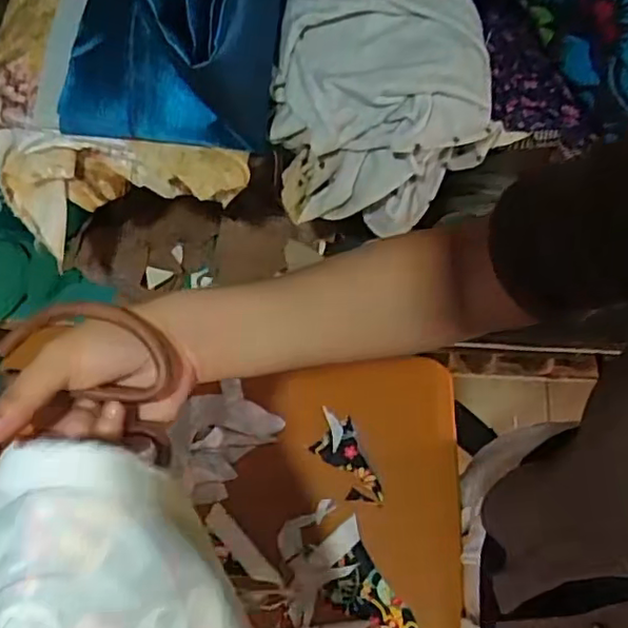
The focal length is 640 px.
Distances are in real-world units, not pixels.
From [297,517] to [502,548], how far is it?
0.736ft

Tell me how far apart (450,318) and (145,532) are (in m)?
0.213

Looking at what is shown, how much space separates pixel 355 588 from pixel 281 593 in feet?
0.211

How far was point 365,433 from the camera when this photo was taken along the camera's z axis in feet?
2.007

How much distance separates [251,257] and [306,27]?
33.2cm

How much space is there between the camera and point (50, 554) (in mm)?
242

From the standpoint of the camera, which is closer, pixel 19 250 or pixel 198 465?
pixel 198 465

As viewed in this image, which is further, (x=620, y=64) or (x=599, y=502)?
(x=620, y=64)

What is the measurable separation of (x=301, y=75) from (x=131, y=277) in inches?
14.41

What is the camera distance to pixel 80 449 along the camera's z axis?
256 millimetres

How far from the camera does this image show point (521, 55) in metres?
0.572

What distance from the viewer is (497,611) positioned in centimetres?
39.9

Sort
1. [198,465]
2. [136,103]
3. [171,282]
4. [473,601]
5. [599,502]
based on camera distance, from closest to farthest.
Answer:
[599,502], [473,601], [136,103], [198,465], [171,282]

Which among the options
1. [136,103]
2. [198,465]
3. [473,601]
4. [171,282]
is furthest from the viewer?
[171,282]

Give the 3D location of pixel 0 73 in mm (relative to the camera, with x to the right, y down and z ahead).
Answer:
(-271, -208, 555)

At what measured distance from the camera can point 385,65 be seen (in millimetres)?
517

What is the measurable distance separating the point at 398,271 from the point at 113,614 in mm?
238

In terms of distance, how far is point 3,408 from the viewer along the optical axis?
0.286 metres

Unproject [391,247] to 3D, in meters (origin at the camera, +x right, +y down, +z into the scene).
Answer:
(0.047, -0.041, 0.397)

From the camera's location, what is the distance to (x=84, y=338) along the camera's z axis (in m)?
0.311

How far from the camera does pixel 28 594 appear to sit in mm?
235

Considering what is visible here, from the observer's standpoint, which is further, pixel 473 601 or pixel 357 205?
pixel 357 205

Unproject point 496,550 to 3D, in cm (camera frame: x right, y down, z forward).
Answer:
(11.8, 15.3, 41.3)
